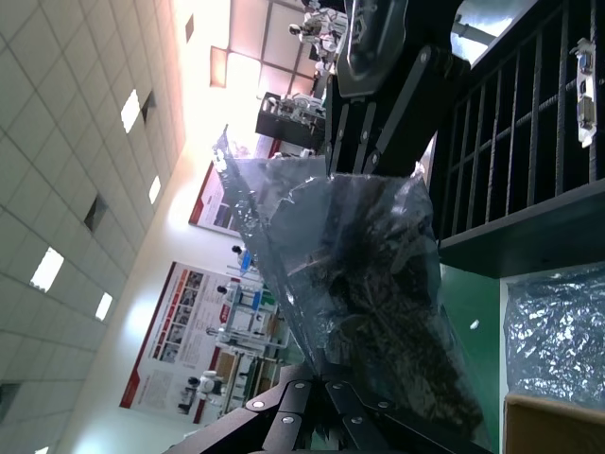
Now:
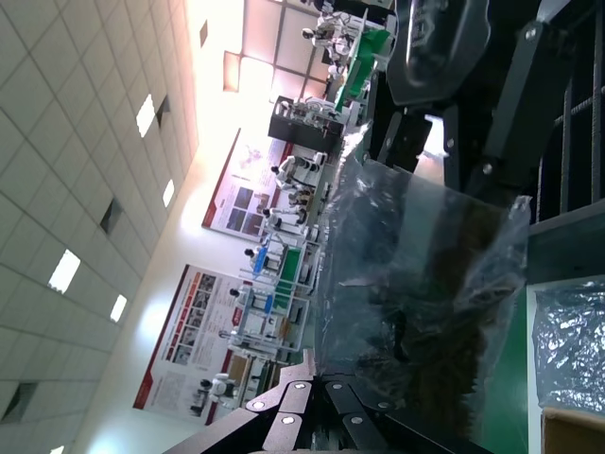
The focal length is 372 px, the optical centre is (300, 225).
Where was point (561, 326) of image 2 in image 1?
[530, 317]
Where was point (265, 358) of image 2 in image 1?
[253, 355]
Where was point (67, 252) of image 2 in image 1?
[50, 249]
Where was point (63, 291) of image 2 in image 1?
[46, 290]
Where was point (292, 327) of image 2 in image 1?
[280, 324]
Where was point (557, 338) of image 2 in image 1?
[526, 328]
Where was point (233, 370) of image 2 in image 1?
[221, 367]
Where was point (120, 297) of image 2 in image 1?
[105, 295]
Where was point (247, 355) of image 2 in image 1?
[234, 352]
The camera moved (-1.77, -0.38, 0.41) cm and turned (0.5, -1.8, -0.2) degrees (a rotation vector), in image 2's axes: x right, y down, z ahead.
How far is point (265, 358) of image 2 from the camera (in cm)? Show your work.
Same point in image 1: (253, 355)
Lens distortion: small
Without the rotation = (253, 355) rotated by (-0.5, 1.8, 0.2) degrees = (264, 358)
Disparity in x = 264 - 265 = -1 px, too small to triangulate
Estimated depth ≈ 666.3 cm
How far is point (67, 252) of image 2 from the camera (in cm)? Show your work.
Same point in image 1: (50, 249)
Lens distortion: small
Without the rotation = (50, 249) rotated by (-0.5, 1.8, 0.2) degrees = (66, 251)
Disparity in x = 66 - 67 = -1 px, too small to triangulate
Estimated depth ≈ 506.6 cm
